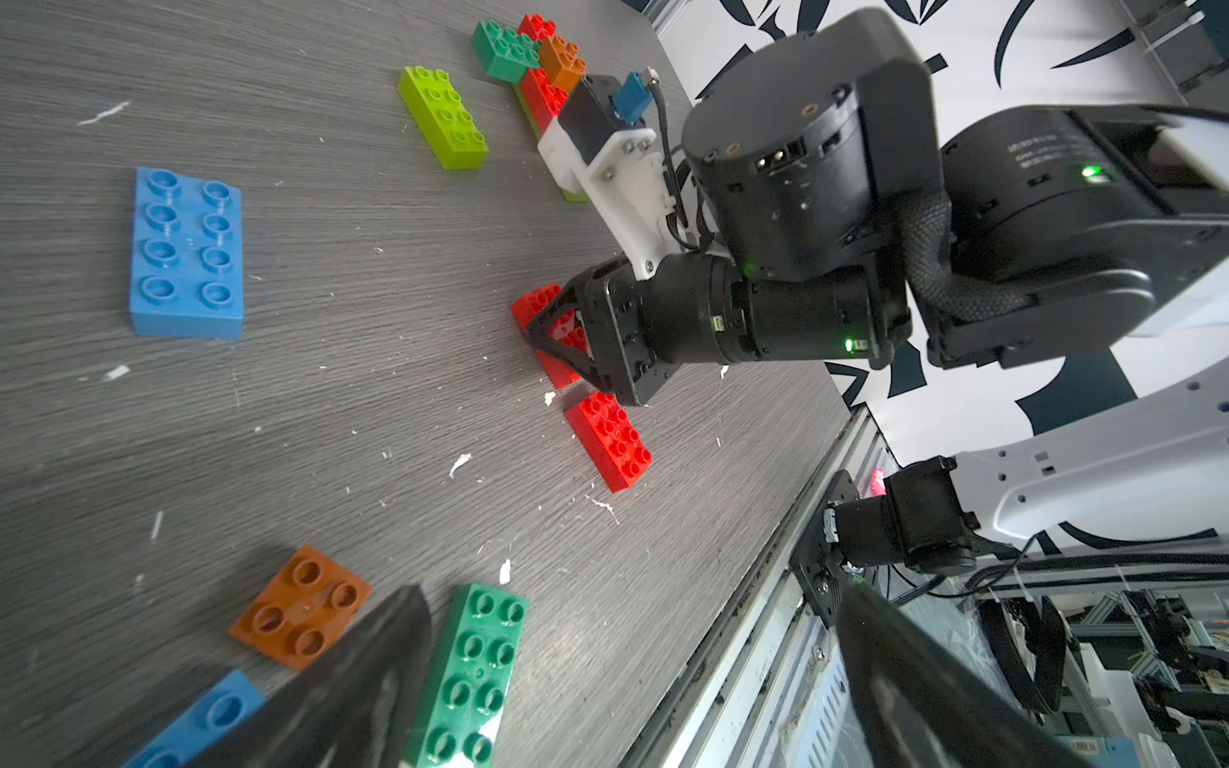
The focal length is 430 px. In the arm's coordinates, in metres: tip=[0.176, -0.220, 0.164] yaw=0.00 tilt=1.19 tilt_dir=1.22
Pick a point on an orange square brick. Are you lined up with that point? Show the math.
Orange square brick: pixel (292, 625)
Going straight down, the gripper lands at: (403, 646)
Gap right in the picture ≈ -0.046 m
Gap up in the picture ≈ 0.003 m
Picture right, in the arm's axes = (cos(yaw), sin(yaw)) = (cos(0.00), sin(0.00)) = (1.000, 0.000)
Picture up, in the arm's axes = (-sin(yaw), cos(yaw)) = (0.000, 1.000)
Move = gap right * picture right + gap up * picture up = -0.046 * (1.000, 0.000) + 0.003 * (0.000, 1.000) = (-0.046, 0.003) m
Target = tip + move = (0.176, -0.220) + (-0.046, 0.003) = (0.130, -0.217) m
Distance to move = sqrt((-0.046)^2 + 0.003^2) = 0.046 m
Lined up (within 0.02 m)? 0.046 >= 0.02, so no
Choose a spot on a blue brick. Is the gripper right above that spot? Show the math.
Blue brick: pixel (185, 289)
Going straight down, the gripper lands at: (403, 646)
Gap right in the picture ≈ -0.122 m
Gap up in the picture ≈ 0.110 m
Picture right, in the arm's axes = (cos(yaw), sin(yaw)) = (cos(0.00), sin(0.00)) = (1.000, 0.000)
Picture up, in the arm's axes = (-sin(yaw), cos(yaw)) = (0.000, 1.000)
Move = gap right * picture right + gap up * picture up = -0.122 * (1.000, 0.000) + 0.110 * (0.000, 1.000) = (-0.122, 0.110) m
Target = tip + move = (0.176, -0.220) + (-0.122, 0.110) = (0.054, -0.110) m
Distance to move = sqrt((-0.122)^2 + 0.110^2) = 0.164 m
Lined up (within 0.02 m)? 0.164 >= 0.02, so no
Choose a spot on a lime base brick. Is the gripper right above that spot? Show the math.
Lime base brick: pixel (441, 116)
Going straight down, the gripper lands at: (403, 646)
Gap right in the picture ≈ -0.065 m, after correcting for the viewing angle (in raw pixels, the point is right of the landing spot)
Gap up in the picture ≈ 0.292 m
Picture right, in the arm's axes = (cos(yaw), sin(yaw)) = (cos(0.00), sin(0.00)) = (1.000, 0.000)
Picture up, in the arm's axes = (-sin(yaw), cos(yaw)) = (0.000, 1.000)
Move = gap right * picture right + gap up * picture up = -0.065 * (1.000, 0.000) + 0.292 * (0.000, 1.000) = (-0.065, 0.292) m
Target = tip + move = (0.176, -0.220) + (-0.065, 0.292) = (0.111, 0.072) m
Distance to move = sqrt((-0.065)^2 + 0.292^2) = 0.299 m
Lined up (within 0.02 m)? 0.299 >= 0.02, so no
